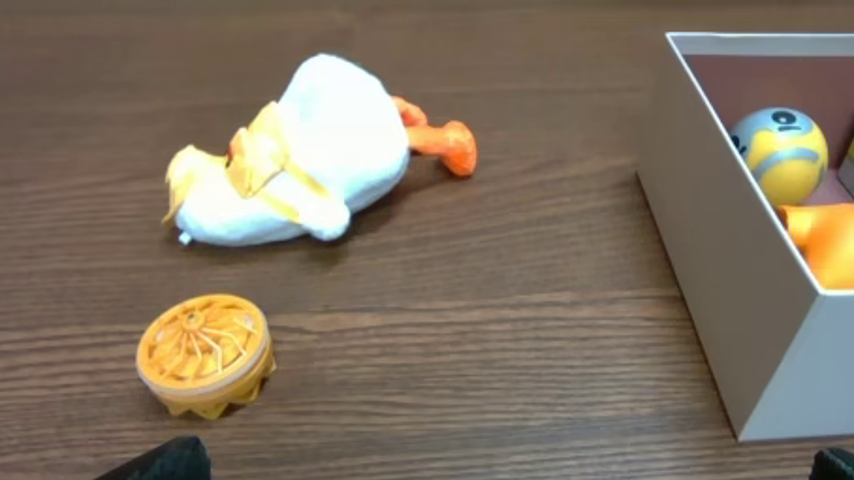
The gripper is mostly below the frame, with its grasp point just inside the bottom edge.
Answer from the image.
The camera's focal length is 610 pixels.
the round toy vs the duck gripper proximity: The round toy
